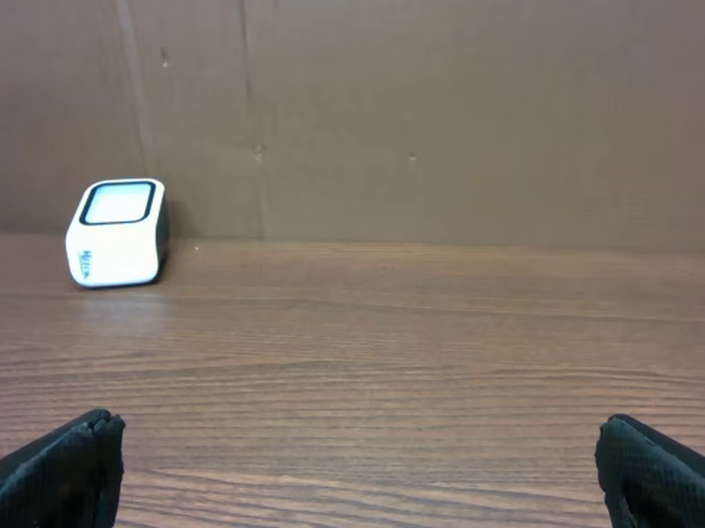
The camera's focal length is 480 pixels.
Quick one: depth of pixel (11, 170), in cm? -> I'd say 65.0 centimetres.
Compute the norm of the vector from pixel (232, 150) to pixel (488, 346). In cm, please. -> Around 39.3 centimetres, point to point.
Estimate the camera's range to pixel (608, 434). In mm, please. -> Depth: 91 millimetres.
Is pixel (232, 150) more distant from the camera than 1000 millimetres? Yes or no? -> no
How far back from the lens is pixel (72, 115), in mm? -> The depth is 606 millimetres.
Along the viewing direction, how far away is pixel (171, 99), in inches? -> Its depth is about 23.0 inches.
